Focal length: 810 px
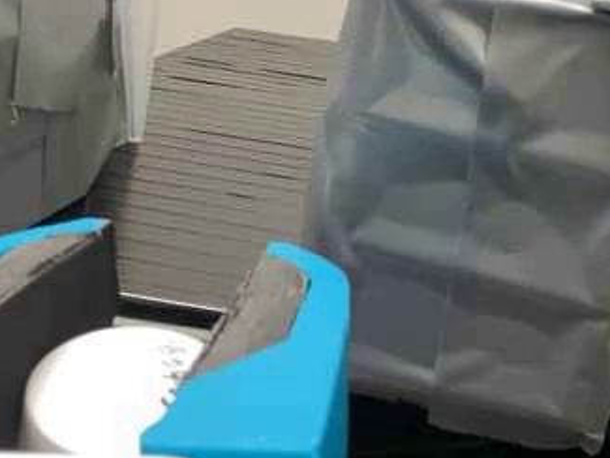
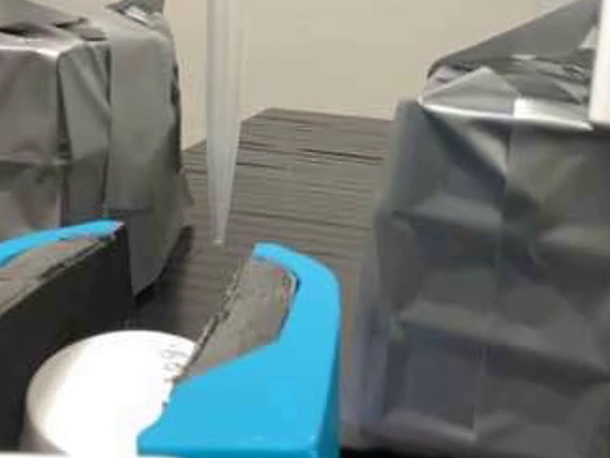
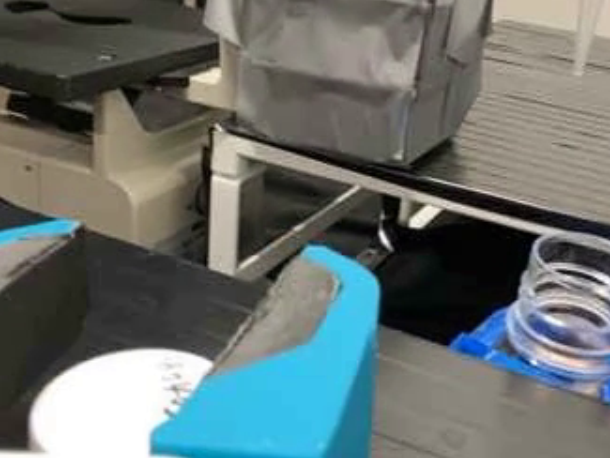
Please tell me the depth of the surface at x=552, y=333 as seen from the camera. 9.5 inches.
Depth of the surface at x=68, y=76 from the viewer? 15.5 inches.
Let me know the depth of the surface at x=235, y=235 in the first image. 13.0 inches.
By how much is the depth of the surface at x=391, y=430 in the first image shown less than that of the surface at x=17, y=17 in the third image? 9.2 inches.
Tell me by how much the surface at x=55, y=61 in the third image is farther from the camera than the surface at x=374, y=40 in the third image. 2.6 inches.
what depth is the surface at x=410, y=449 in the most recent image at 8.6 inches.
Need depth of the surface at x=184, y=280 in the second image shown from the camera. 15.8 inches.
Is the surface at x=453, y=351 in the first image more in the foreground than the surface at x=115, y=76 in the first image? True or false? True.
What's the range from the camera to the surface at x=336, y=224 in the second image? 19.0 inches.
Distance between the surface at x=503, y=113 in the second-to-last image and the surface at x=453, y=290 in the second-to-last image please 2.2 inches.
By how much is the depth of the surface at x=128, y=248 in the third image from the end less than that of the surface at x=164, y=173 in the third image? 5.7 inches.
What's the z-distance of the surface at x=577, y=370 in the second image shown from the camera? 9.6 inches.
